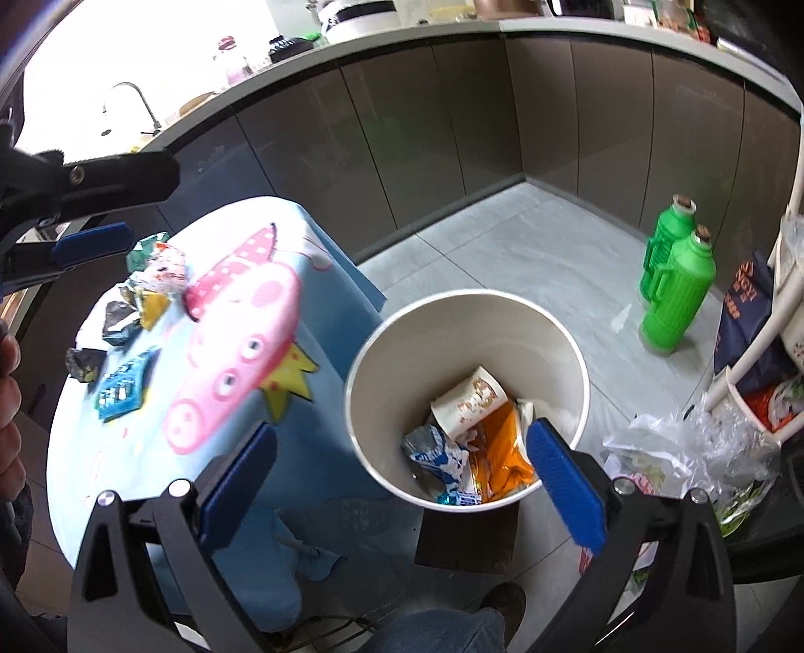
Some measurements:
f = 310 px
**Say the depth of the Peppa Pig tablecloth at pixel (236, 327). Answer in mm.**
roughly 194 millimetres

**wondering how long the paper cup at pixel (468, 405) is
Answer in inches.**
roughly 3.3 inches

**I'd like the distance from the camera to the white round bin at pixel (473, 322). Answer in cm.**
roughly 30.9 centimetres

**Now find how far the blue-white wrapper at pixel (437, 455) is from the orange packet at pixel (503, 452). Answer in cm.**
roughly 7.9 centimetres

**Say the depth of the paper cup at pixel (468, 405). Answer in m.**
roughly 0.345 metres

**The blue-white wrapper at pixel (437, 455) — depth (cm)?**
roughly 31.8 centimetres

